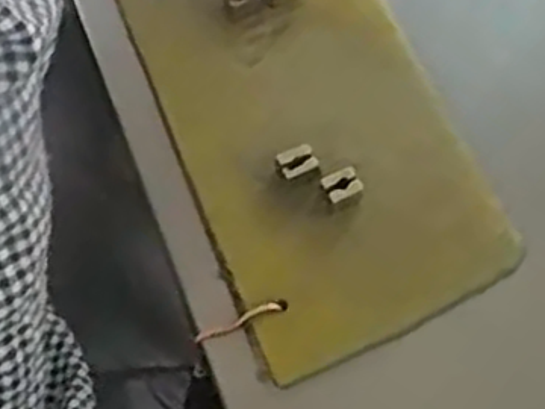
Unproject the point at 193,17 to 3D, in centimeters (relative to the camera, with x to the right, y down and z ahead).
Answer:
(-3.0, -7.2, 37.1)

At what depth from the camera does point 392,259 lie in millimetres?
321

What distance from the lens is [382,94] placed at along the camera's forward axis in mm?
357

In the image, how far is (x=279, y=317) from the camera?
1.043 ft

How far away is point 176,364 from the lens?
556 mm

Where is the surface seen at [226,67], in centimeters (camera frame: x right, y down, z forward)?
(-1.7, -5.1, 36.0)

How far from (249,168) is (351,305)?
2.35 inches

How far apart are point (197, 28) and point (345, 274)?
116 mm

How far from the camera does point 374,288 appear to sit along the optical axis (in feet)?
1.04

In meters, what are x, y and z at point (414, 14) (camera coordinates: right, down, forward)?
(0.057, -0.077, 0.388)

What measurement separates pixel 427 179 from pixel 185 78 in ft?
0.32

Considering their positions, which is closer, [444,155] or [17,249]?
[17,249]

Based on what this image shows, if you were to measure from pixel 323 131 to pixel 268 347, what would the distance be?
7.9 cm

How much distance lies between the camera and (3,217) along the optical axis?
250mm

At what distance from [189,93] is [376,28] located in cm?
7.8

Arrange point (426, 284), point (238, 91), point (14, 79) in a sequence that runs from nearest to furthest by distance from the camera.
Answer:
1. point (14, 79)
2. point (426, 284)
3. point (238, 91)

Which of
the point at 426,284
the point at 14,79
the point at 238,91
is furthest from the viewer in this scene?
the point at 238,91

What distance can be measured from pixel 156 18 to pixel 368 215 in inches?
4.56

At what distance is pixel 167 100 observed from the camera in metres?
0.36

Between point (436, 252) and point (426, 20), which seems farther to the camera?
point (426, 20)

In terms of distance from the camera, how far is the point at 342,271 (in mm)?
320

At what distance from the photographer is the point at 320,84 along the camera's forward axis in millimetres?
357

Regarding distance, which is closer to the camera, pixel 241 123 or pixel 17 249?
pixel 17 249
